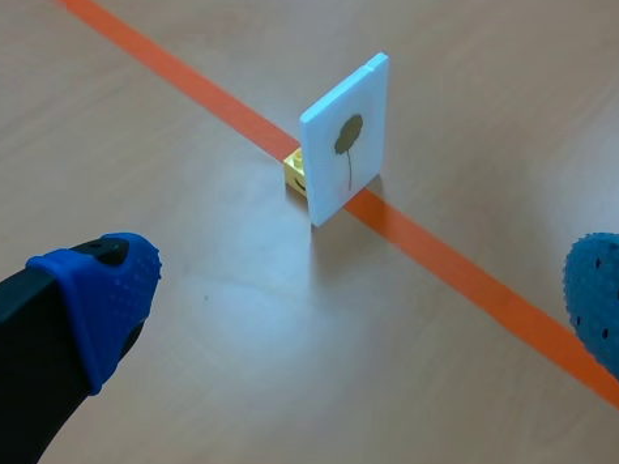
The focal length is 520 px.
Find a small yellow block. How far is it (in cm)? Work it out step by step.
Location: (293, 182)
Endpoints: (291, 153), (296, 190)
Size in pixels = sqrt((296 - 291)^2 + (190 - 153)^2) = 37 px
Physical size: about 2.1 cm
Distance = focal length * physical size / size in pixels = 520 * 2.1 / 37 = 29.5 cm
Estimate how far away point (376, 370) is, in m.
0.245
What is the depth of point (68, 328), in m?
0.086
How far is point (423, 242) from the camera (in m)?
0.281
